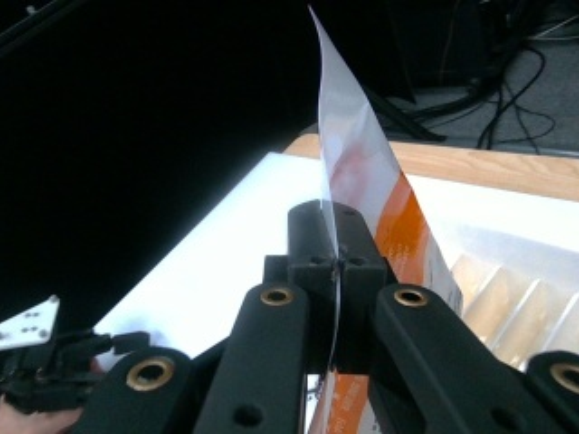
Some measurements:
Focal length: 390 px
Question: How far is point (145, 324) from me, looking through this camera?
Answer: 508 mm

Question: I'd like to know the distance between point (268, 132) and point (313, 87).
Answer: 288 mm

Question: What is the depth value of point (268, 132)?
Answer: 1469 mm

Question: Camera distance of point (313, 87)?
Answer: 1574 mm

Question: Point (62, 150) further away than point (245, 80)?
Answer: No

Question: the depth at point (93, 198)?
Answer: 1071 mm

